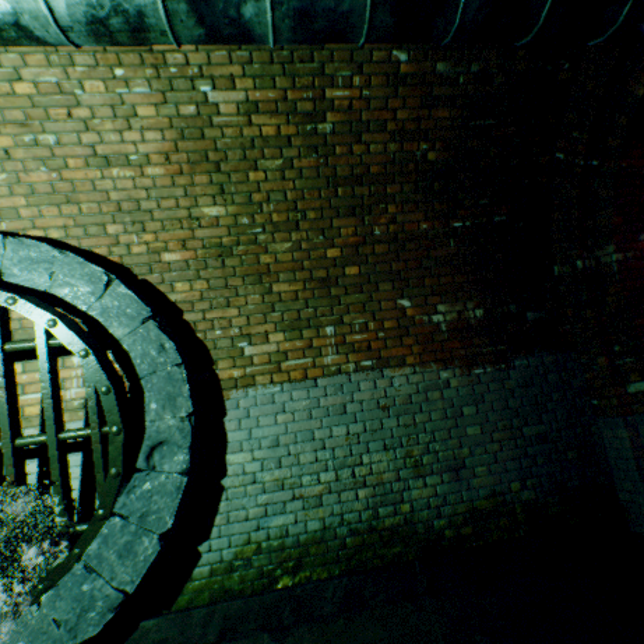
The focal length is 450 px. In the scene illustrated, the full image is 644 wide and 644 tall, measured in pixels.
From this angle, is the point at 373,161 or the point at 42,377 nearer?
the point at 42,377

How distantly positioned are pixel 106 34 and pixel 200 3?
0.51 metres

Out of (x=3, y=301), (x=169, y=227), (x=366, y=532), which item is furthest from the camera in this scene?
(x=169, y=227)

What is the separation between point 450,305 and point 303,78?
2.41m

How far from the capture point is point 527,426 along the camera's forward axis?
413 centimetres

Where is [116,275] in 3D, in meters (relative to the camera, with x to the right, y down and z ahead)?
(-1.78, -0.41, 4.14)

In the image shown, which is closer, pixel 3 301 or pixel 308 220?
pixel 3 301

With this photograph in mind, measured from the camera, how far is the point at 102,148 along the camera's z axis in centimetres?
381

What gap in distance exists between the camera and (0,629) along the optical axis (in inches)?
134

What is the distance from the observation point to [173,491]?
3.64 metres

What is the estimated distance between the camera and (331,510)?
3.91 meters

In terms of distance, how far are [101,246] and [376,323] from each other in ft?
8.33

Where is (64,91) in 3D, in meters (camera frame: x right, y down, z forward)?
(-1.89, -1.72, 3.53)

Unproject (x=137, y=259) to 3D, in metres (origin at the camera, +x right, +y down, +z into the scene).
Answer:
(-1.61, -0.56, 4.16)

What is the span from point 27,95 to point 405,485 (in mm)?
4310

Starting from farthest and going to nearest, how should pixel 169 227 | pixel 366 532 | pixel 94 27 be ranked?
pixel 169 227
pixel 366 532
pixel 94 27

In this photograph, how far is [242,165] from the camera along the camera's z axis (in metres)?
3.98

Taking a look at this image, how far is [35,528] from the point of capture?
383cm

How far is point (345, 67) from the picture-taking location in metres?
3.57

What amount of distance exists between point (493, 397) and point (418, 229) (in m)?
1.79

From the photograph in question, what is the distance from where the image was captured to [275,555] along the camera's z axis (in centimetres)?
381

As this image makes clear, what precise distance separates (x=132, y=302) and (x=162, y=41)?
2.14m

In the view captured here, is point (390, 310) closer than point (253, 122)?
No
